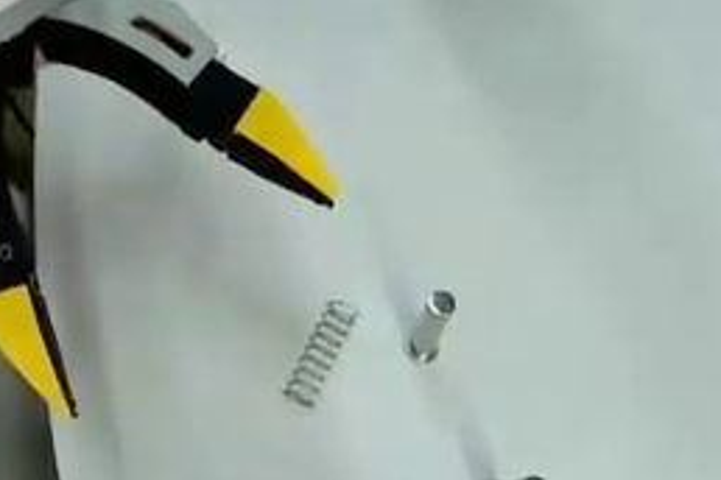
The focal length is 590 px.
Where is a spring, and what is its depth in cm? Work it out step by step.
Location: (333, 325)
Edges: (296, 402), (346, 302)
Apparent size = sqrt((346 - 296)^2 + (402 - 302)^2) = 112 px
Actual size: about 5.5 cm
Distance = focal length * actual size / apparent size = 590 * 5.5 / 112 = 29.0 cm
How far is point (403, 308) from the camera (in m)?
0.294
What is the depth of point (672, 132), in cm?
34.7
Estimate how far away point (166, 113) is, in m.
0.218
